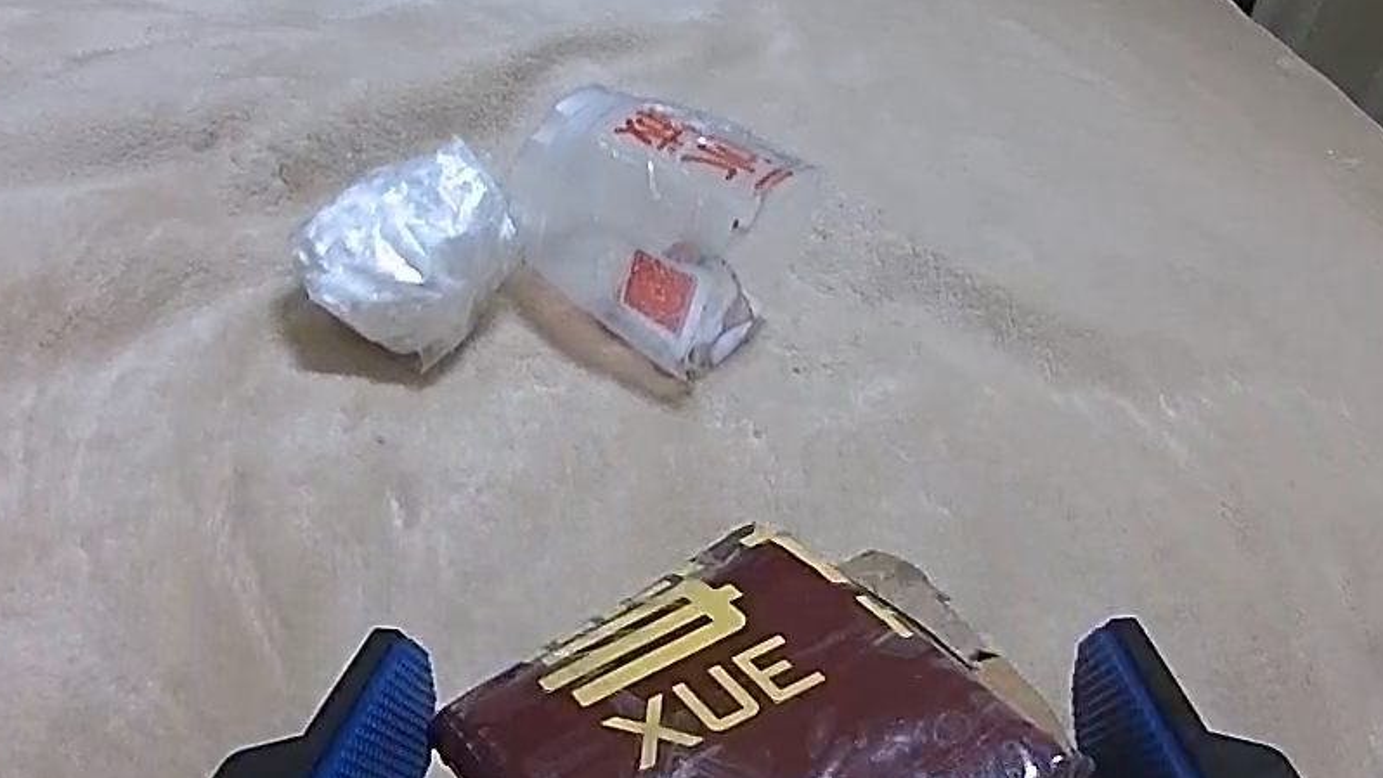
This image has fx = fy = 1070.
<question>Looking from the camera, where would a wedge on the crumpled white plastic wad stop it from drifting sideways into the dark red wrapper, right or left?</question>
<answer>right</answer>
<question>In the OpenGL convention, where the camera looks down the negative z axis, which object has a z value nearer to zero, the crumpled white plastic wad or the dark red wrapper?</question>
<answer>the dark red wrapper</answer>
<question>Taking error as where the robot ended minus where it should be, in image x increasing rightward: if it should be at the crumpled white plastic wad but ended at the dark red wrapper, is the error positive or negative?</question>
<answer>positive</answer>
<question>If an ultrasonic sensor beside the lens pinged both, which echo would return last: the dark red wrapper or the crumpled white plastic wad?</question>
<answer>the crumpled white plastic wad</answer>
